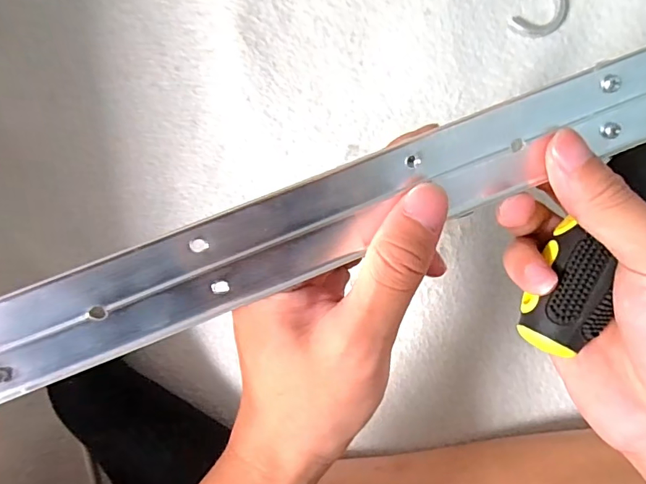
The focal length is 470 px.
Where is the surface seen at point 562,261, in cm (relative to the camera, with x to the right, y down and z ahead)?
(9.0, 0.8, 17.0)

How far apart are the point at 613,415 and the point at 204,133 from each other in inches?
11.86

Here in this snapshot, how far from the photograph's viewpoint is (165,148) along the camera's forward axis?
0.352 m

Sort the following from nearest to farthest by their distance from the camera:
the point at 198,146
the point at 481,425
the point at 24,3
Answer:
the point at 481,425 → the point at 198,146 → the point at 24,3

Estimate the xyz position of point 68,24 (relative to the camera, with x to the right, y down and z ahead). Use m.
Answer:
(-0.190, -0.161, 0.374)

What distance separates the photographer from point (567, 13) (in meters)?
0.319

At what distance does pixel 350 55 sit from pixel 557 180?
216mm

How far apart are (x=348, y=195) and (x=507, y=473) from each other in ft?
0.676

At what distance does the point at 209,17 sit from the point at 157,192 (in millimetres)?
131

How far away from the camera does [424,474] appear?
0.279 meters

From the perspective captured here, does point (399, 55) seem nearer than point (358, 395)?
No

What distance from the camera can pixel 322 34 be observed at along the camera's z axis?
0.343m

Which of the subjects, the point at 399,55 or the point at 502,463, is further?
the point at 399,55

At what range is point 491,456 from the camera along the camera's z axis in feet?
0.897

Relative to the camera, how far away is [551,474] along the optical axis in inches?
9.69

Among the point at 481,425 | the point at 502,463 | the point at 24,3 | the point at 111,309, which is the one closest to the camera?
the point at 111,309

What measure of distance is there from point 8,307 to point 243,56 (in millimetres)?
251

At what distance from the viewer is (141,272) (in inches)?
5.89

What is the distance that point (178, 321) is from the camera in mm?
161

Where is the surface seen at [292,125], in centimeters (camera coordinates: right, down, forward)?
(-2.1, -8.1, 33.9)

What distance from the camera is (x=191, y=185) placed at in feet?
1.138

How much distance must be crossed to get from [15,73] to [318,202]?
34.2 cm

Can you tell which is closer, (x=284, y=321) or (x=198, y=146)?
(x=284, y=321)
